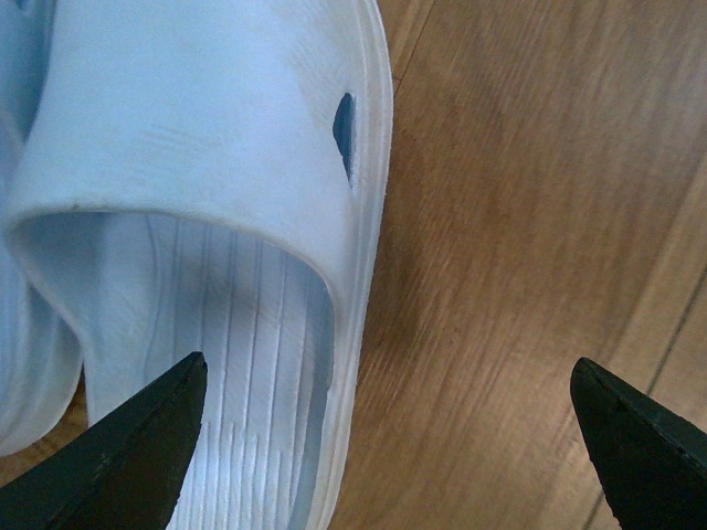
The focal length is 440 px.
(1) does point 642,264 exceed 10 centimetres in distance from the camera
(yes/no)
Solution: Yes
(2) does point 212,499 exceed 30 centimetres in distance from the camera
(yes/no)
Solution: No
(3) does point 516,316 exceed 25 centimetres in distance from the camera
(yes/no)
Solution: No
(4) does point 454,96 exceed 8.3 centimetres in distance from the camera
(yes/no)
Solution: Yes
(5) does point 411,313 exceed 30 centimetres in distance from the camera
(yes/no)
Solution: No
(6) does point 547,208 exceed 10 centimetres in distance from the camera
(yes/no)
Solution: Yes
